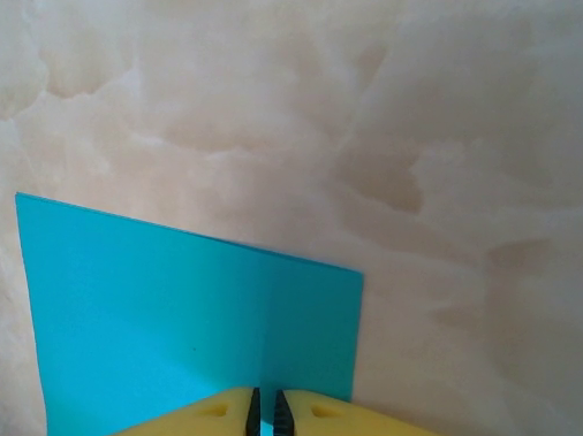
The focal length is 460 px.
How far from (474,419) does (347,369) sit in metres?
0.022

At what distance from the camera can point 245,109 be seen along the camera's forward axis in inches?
3.16

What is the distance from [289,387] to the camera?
0.088 m

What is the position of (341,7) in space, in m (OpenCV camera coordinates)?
(0.007, -0.031, 0.069)

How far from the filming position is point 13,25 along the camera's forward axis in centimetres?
10.4

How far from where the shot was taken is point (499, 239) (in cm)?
6.6

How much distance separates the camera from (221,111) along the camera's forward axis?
8.3 cm

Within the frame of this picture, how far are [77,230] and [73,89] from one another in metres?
0.034

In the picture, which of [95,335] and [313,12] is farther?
[95,335]

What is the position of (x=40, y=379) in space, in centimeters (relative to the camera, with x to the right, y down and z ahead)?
(-7.8, 5.0, 13.4)

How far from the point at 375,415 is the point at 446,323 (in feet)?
0.065

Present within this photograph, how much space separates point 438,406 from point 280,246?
38 millimetres

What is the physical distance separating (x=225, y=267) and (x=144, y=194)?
0.081 feet

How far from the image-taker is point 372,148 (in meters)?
0.071

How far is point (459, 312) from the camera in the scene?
71 mm

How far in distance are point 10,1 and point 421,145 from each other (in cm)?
9.9

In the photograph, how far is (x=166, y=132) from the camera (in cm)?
9.0

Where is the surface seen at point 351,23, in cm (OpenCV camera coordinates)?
(0.9, -2.9, 6.9)

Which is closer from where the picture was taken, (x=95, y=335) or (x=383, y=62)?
(x=383, y=62)

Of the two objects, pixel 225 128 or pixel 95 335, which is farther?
pixel 95 335

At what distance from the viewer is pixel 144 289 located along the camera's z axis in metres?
0.102
